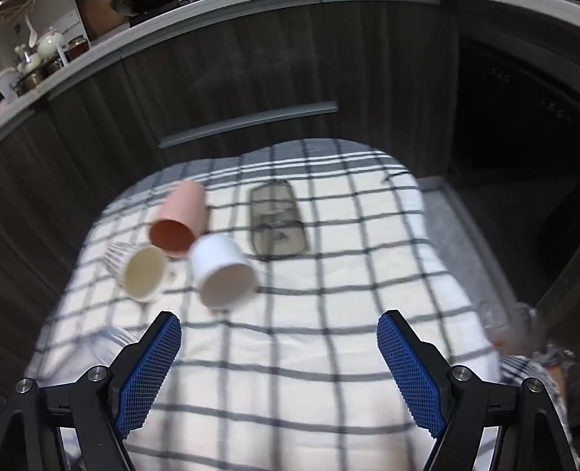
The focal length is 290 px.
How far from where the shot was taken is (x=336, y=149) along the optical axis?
19.87 inches

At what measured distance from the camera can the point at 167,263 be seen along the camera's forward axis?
349 mm

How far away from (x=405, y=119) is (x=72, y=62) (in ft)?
3.547

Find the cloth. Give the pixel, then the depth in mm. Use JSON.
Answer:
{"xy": [321, 364], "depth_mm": 251}

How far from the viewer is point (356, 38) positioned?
64.4 cm

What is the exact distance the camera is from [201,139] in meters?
0.856

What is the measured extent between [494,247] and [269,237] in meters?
0.715

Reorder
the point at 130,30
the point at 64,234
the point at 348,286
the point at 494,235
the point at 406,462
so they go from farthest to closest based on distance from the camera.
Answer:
1. the point at 64,234
2. the point at 494,235
3. the point at 130,30
4. the point at 348,286
5. the point at 406,462

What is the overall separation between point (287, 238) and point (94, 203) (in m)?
1.003

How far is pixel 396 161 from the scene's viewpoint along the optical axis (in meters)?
0.451

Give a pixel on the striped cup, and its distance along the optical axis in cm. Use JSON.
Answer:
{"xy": [141, 273], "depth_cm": 32.1}

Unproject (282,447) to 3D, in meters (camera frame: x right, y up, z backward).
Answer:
(-0.004, -0.183, -0.199)

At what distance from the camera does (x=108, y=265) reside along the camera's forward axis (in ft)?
1.082

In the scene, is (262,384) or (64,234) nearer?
(262,384)

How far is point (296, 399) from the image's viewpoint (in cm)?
23.1

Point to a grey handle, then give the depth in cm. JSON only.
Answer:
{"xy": [249, 122], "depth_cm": 82.2}

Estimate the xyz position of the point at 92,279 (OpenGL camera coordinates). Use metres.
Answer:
(-0.317, -0.071, -0.379)

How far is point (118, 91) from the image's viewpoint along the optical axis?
2.272 feet

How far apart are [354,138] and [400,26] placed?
0.402m

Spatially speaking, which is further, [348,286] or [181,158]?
[181,158]
